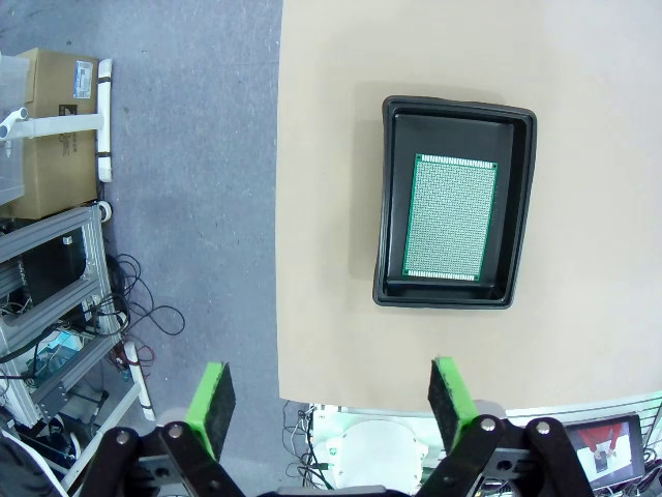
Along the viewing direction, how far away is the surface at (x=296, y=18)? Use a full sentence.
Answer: The surface at (x=296, y=18) appears at a camera distance of 29.8 centimeters.
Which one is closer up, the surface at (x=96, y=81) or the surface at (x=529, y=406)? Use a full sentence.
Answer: Looking at the surface at (x=96, y=81) and the surface at (x=529, y=406), the camera sits closer to the surface at (x=529, y=406).
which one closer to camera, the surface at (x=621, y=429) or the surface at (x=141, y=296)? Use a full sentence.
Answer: Of the two, the surface at (x=621, y=429) and the surface at (x=141, y=296), the one nearest the camera is the surface at (x=621, y=429).
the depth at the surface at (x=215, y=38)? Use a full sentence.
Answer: The distance from the camera to the surface at (x=215, y=38) is 108.5 centimeters.
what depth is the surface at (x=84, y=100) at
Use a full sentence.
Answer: From the viewpoint of this photo, the surface at (x=84, y=100) is 109.7 centimeters away.
